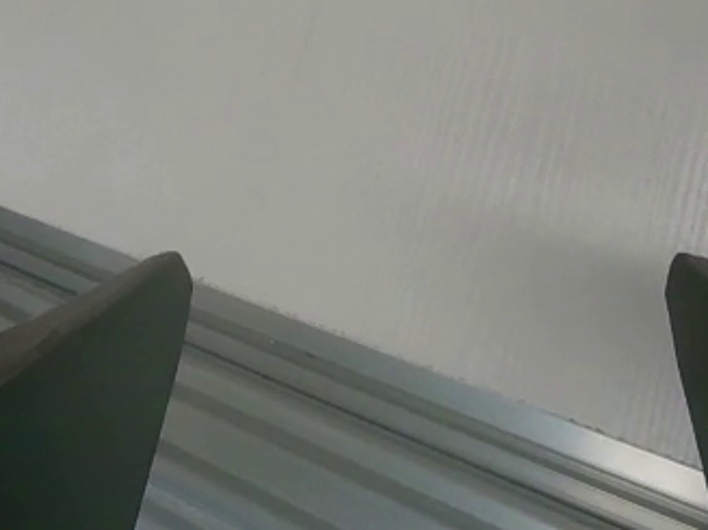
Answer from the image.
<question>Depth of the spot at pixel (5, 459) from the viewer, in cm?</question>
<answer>9.5</answer>
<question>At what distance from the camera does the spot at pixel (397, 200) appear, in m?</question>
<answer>0.360</answer>
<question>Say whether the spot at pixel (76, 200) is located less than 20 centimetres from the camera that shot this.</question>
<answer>Nope</answer>
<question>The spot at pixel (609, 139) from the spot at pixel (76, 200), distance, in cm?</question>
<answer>28.5</answer>
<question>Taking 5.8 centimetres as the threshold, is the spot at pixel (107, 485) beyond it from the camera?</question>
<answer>Yep</answer>
